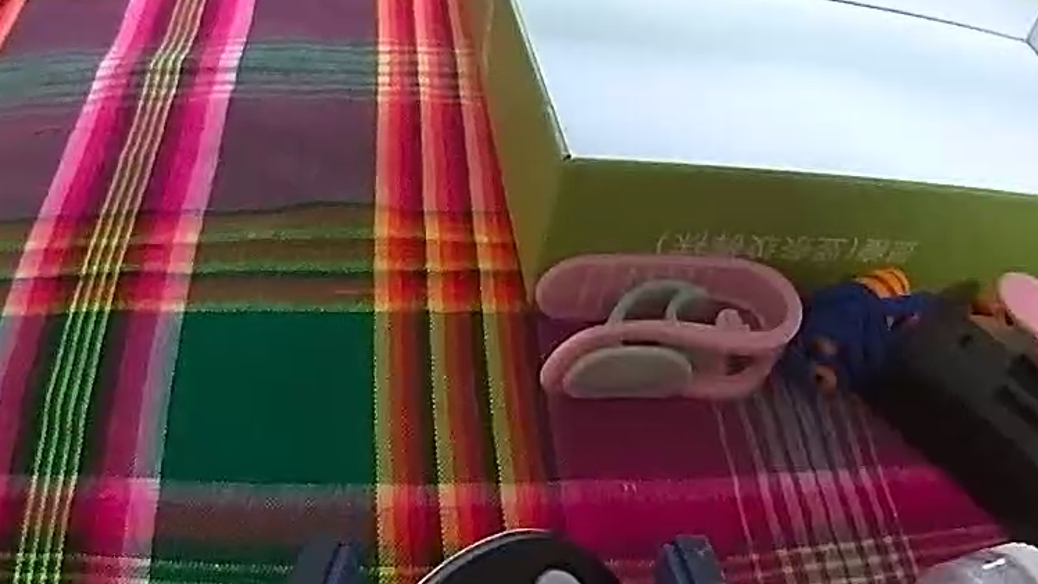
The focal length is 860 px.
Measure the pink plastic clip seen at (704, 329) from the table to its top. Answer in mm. 18 millimetres.
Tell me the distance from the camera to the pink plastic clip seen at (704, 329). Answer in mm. 145 millimetres.
